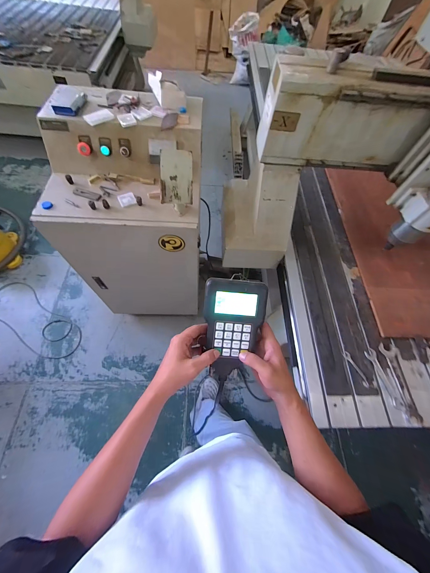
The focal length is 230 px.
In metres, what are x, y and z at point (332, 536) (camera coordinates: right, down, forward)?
(0.121, 0.256, 0.236)

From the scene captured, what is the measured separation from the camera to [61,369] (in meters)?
1.405

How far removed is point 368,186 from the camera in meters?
1.121

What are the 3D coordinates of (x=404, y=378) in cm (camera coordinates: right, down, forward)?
(65.6, 32.0, 78.6)

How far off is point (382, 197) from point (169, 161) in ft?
3.359

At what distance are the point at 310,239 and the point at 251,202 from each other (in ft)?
1.073

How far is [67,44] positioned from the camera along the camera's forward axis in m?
1.750

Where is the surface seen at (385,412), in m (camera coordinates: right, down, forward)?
(0.553, 0.407, 0.736)

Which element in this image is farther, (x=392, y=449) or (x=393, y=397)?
(x=392, y=449)

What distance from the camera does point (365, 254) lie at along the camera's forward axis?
3.433 feet

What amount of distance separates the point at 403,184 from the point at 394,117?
0.686 feet

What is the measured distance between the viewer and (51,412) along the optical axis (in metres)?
1.306

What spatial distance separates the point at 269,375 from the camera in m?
0.370

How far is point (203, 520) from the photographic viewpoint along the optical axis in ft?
0.907

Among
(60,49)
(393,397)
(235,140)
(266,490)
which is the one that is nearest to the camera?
(266,490)

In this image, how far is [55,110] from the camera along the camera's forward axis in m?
0.749

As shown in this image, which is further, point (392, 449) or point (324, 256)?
point (392, 449)

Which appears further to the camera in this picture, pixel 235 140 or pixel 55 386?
pixel 235 140

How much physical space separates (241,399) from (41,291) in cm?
155.4

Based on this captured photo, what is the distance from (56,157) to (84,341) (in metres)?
1.102

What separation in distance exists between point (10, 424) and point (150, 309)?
977 millimetres

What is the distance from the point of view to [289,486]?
1.042 feet

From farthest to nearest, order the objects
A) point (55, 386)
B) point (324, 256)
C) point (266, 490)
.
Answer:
1. point (55, 386)
2. point (324, 256)
3. point (266, 490)
